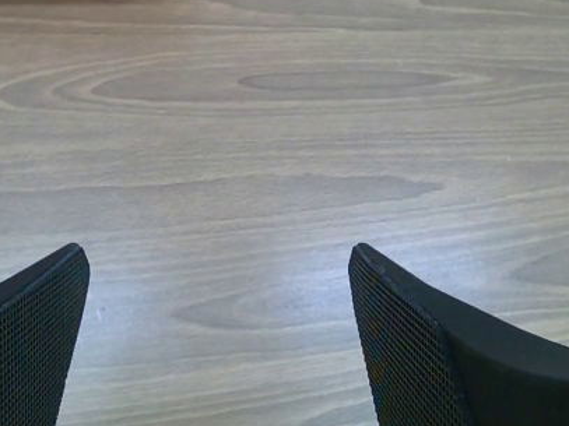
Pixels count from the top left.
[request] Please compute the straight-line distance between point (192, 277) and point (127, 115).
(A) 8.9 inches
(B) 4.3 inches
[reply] B
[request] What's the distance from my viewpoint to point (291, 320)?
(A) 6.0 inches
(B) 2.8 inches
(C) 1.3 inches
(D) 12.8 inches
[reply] D
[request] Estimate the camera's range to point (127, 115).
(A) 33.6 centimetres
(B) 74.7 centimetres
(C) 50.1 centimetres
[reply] A
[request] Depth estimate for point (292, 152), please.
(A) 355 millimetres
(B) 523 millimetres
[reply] A
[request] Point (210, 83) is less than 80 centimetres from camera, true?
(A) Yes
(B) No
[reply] A
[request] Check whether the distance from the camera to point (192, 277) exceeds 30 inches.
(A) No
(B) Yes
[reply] A
